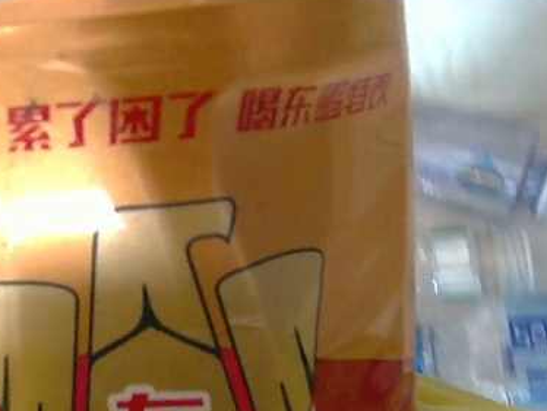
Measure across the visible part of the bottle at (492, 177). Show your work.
Physical span ~ 5.5 cm
Opposite edges: (486, 212), (504, 120)
Span in pixels = sqrt((504 - 486)**2 + (212 - 120)**2) = 94 px
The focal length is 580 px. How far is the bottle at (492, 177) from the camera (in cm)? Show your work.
Distance from the camera = focal length * physical span / span in pixels = 580 * 5.5 / 94 = 33.9 cm
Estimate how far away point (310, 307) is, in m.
0.06
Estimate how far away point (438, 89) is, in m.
0.35
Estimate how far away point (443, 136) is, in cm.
33.4
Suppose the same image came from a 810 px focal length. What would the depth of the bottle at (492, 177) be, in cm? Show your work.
Distance from the camera = focal length * physical span / span in pixels = 810 * 5.5 / 94 = 47.4 cm
